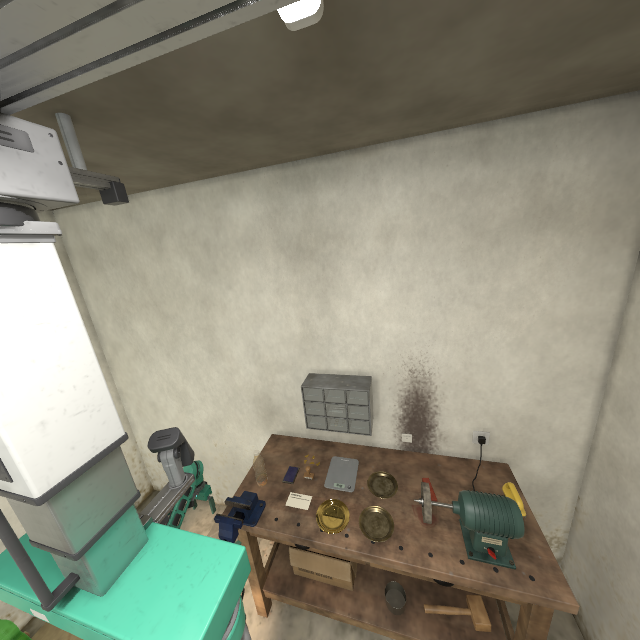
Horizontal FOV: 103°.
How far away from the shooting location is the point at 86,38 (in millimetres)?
251

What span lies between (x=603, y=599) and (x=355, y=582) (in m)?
1.223

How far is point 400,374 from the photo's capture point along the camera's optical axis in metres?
1.478

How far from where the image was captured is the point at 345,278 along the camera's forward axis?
4.580 ft

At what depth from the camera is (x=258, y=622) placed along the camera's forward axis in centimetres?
156.6

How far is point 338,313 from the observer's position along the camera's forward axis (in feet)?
4.815

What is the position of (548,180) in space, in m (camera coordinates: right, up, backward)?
(0.942, 0.575, -1.049)

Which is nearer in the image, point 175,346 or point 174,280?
point 174,280

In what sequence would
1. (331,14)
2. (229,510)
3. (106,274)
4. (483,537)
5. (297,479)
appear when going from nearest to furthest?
(331,14), (483,537), (229,510), (297,479), (106,274)

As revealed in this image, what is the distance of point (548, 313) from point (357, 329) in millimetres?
900

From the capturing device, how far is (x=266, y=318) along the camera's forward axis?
5.270ft

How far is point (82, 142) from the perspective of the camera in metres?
0.880

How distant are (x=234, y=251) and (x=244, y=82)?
0.950 meters

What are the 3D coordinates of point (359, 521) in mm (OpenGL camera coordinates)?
(190, -969, -1223)

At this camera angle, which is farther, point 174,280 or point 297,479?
point 174,280

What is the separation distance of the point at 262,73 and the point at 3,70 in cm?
52.4

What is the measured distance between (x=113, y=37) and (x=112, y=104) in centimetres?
63.9

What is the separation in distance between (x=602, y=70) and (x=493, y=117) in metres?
0.301

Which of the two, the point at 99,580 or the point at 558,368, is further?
the point at 558,368

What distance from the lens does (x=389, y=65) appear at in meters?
0.645

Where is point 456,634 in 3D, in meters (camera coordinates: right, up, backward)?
(0.686, -1.582, -1.279)

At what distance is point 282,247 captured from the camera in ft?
4.722

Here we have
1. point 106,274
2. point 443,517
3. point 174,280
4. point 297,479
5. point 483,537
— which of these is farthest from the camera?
point 106,274
